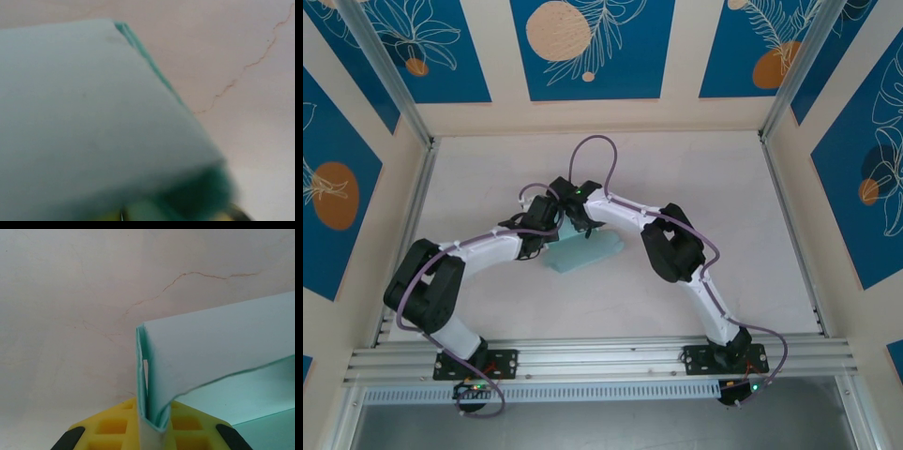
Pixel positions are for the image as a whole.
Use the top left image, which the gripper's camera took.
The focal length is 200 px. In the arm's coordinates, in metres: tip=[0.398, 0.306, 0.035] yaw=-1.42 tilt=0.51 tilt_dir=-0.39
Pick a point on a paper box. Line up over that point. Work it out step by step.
Paper box: pixel (75, 117)
Going straight down, the gripper lands at: (139, 184)
Gap right in the image ≈ -0.029 m
Gap up in the image ≈ 0.032 m
Image right, in the arm's axes = (cos(yaw), sin(yaw)) = (cos(-1.42), sin(-1.42)) = (0.150, -0.989)
Image up, in the arm's axes = (-sin(yaw), cos(yaw)) = (0.989, 0.150)
Move = gap right × image right + gap up × image up = -0.029 × (0.150, -0.989) + 0.032 × (0.989, 0.150) = (0.027, 0.033) m
New position = tip + move = (0.398, 0.306) + (0.027, 0.033) = (0.425, 0.339) m
Distance to move = √(0.027² + 0.033²) = 0.043 m
Lined up before the move (within 0.02 m)? 0.043 ≥ 0.02, so no
